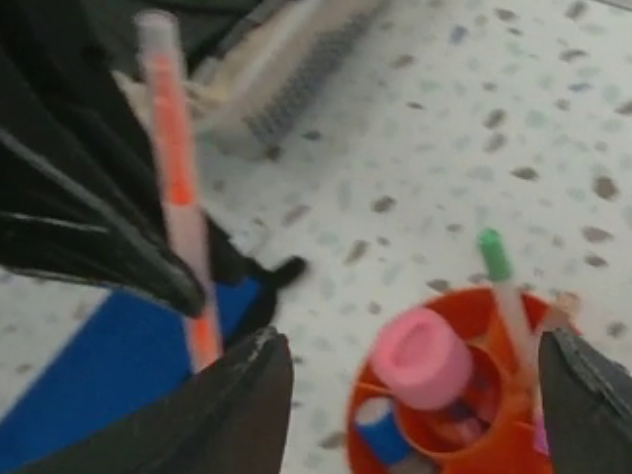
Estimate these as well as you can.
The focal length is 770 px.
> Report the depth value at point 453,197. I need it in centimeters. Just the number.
58.6
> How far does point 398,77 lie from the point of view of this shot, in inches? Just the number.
26.4
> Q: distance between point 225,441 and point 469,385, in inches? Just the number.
11.3
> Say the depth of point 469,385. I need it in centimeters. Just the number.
37.3
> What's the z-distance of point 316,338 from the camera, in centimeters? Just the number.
58.4
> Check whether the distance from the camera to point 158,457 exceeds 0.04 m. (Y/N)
Y
